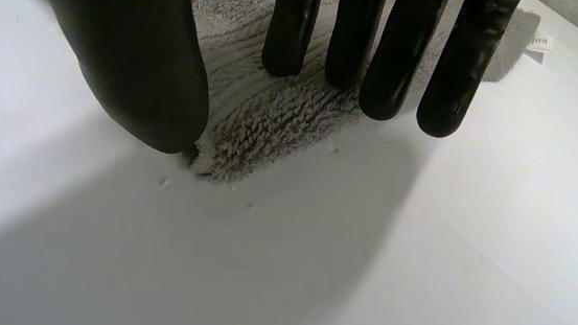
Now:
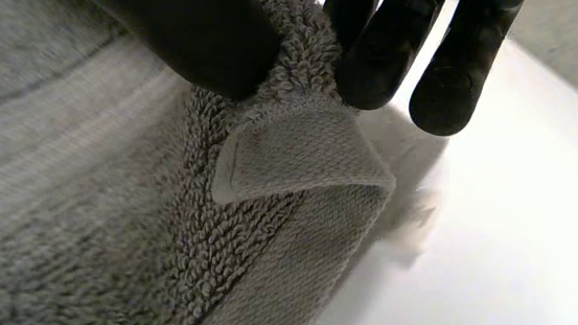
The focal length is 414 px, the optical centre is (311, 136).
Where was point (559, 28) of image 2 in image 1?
out of view
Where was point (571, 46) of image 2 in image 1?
out of view
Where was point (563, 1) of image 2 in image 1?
out of view
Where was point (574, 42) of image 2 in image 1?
out of view
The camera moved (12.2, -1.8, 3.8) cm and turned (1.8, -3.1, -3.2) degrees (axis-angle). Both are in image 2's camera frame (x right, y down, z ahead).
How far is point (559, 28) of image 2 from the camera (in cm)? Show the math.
In image 1: out of view, so can't triangulate
Estimated depth ≈ 48.1 cm
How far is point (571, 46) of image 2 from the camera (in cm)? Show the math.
In image 1: out of view, so can't triangulate
Estimated depth ≈ 48.1 cm
